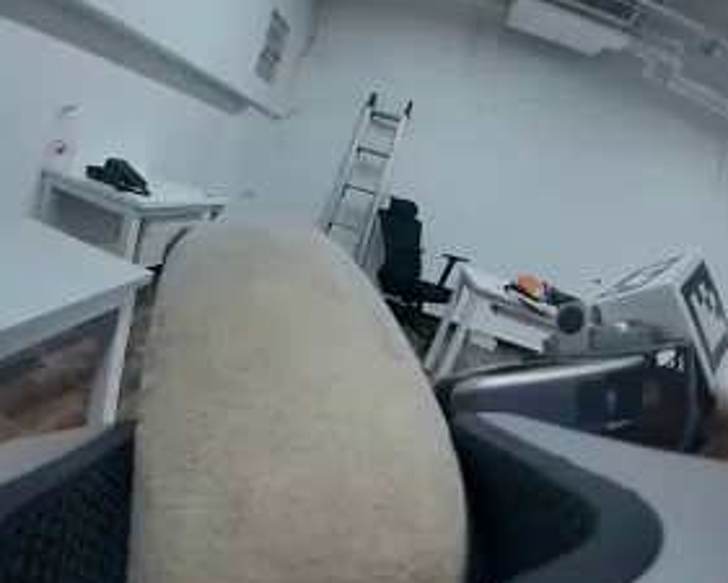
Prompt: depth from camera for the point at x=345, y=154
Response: 3.27m

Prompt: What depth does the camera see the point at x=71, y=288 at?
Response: 0.56m

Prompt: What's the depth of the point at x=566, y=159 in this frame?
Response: 3.19m

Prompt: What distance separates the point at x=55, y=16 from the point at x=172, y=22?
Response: 0.60m

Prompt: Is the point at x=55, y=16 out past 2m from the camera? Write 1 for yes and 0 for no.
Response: 0

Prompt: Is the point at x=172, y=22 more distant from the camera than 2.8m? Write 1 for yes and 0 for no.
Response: 0

